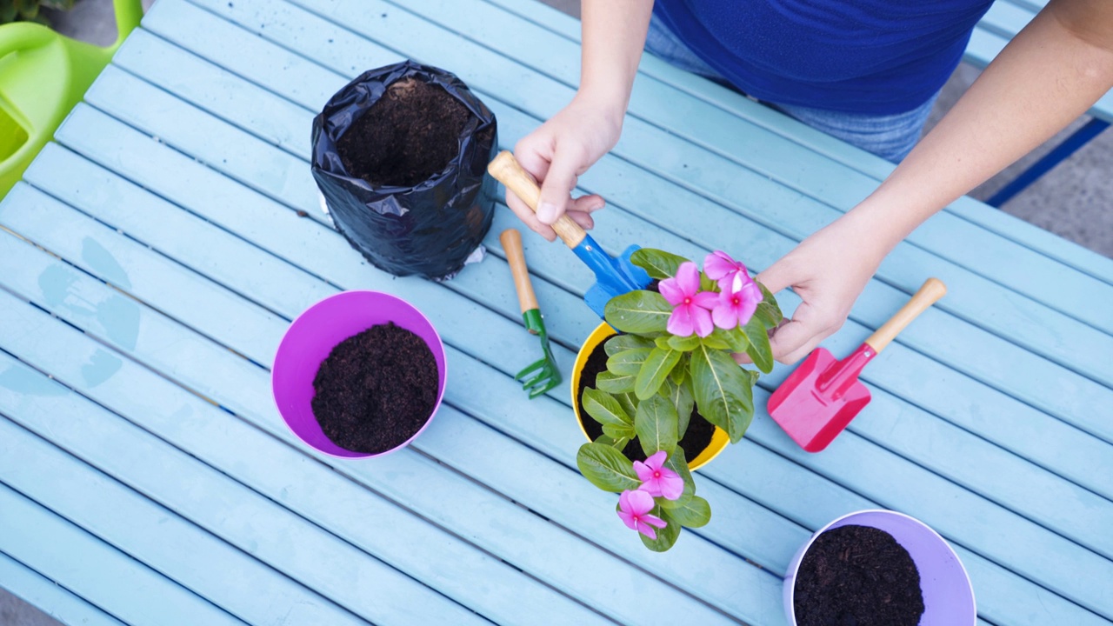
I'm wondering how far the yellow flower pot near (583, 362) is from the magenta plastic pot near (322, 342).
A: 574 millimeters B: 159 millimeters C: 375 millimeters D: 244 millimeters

D

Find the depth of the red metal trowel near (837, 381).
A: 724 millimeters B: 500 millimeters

A

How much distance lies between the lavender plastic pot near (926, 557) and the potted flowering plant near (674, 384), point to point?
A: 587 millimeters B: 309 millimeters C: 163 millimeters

B

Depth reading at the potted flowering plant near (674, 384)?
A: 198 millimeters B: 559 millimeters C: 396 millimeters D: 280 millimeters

B

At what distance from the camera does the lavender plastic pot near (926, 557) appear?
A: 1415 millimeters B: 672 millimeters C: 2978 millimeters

B

